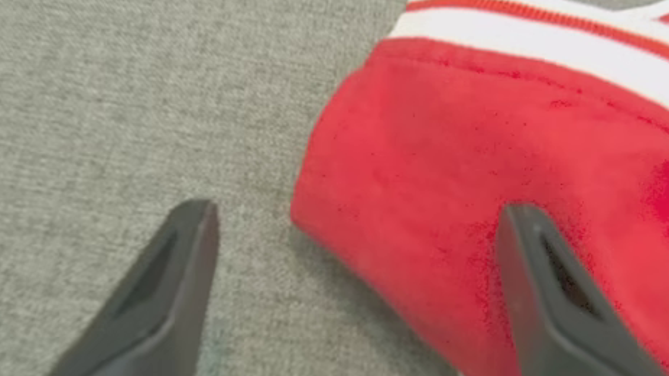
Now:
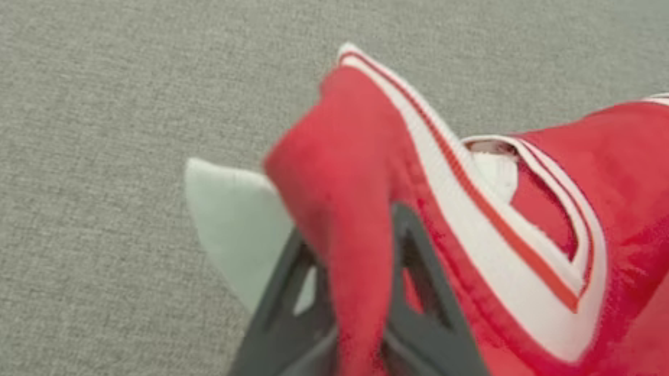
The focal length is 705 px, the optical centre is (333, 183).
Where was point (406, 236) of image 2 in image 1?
on the gripper
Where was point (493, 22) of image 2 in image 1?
out of view
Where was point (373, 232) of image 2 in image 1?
moved
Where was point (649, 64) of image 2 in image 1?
out of view
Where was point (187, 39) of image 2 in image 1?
out of view
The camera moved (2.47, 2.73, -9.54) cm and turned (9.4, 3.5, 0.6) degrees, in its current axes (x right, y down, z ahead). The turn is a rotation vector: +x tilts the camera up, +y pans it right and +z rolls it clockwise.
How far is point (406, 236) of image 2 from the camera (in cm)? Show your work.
In image 1: it moves with the camera, so can't triangulate
Depth by eye ≈ 9.7 cm
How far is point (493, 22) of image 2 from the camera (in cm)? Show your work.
In image 1: out of view, so can't triangulate
Depth by eye ≈ 34.7 cm
